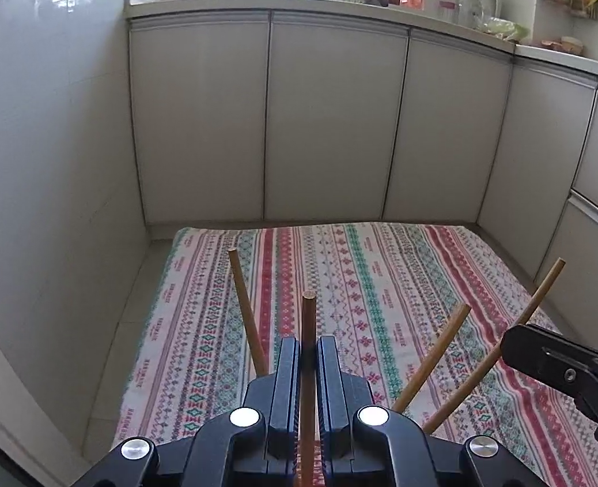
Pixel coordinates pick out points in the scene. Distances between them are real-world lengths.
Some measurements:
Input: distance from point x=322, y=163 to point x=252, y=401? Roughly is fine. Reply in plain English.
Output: The distance from point x=322, y=163 to point x=252, y=401 is 1034 mm.
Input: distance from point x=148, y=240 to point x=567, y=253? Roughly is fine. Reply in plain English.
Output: The distance from point x=148, y=240 to point x=567, y=253 is 1324 mm.
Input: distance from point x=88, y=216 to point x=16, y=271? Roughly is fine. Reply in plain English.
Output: The distance from point x=88, y=216 to point x=16, y=271 is 292 mm.
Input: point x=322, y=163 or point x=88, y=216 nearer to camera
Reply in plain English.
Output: Between point x=322, y=163 and point x=88, y=216, the lens is nearest to point x=88, y=216.
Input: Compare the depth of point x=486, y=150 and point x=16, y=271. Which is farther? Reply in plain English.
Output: Of point x=486, y=150 and point x=16, y=271, the one farther from the camera is point x=486, y=150.
